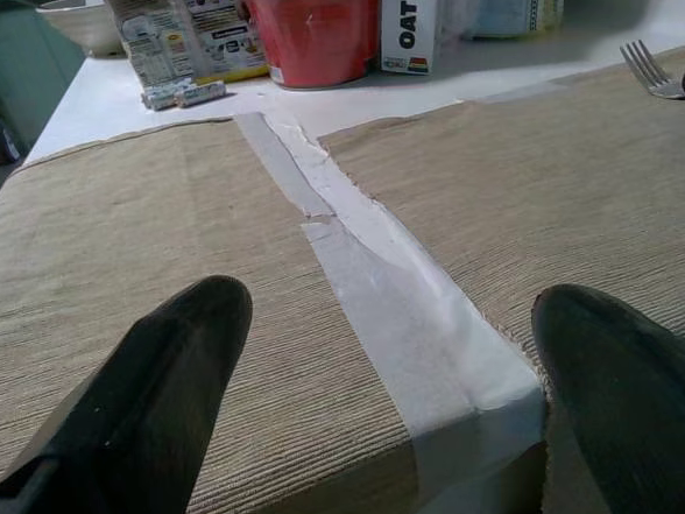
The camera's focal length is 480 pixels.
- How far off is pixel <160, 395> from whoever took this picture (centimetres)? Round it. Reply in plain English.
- Close to 6 centimetres.
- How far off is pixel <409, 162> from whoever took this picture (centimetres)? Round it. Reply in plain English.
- Close to 28 centimetres.
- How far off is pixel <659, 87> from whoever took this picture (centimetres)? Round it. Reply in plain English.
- Close to 32 centimetres.
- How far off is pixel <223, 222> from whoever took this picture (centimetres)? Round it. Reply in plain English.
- Close to 25 centimetres.
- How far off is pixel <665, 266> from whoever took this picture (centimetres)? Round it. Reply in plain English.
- Close to 18 centimetres.
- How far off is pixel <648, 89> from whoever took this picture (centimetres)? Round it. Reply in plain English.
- Close to 32 centimetres.
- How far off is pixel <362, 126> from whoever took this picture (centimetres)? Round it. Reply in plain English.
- 33 centimetres from the camera.
